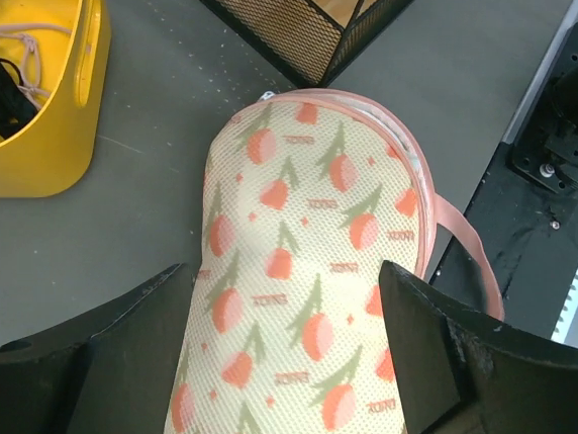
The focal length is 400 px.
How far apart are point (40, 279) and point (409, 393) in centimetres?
28.5

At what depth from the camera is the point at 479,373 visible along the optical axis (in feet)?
0.236

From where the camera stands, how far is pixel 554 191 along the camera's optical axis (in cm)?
37.7

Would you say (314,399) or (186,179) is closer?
(314,399)

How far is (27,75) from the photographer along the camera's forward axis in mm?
316

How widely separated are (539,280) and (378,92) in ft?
0.742

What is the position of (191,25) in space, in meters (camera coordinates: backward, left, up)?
(-0.361, 0.090, 0.175)

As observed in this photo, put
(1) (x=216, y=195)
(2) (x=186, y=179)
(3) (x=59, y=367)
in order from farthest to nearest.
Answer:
(2) (x=186, y=179)
(1) (x=216, y=195)
(3) (x=59, y=367)

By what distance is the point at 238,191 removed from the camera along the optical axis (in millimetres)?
283

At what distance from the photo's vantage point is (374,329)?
27.2 cm

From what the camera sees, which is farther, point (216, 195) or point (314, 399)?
point (216, 195)

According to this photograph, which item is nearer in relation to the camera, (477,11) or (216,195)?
(216,195)

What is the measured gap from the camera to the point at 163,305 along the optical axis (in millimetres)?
115

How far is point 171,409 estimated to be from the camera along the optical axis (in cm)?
26.5

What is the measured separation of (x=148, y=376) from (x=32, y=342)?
0.035 metres

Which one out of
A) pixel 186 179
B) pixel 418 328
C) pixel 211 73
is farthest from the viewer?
pixel 211 73

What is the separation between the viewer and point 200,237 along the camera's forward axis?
0.319 m

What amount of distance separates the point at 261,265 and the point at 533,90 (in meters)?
0.348

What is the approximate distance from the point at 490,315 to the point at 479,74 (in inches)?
9.40

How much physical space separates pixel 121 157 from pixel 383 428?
0.918 feet

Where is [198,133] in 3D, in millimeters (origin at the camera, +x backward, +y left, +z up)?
(-339, 78, 72)

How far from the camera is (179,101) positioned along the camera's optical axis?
1.121 feet

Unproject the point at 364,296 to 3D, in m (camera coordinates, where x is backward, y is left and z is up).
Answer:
(-0.277, -0.053, -0.056)
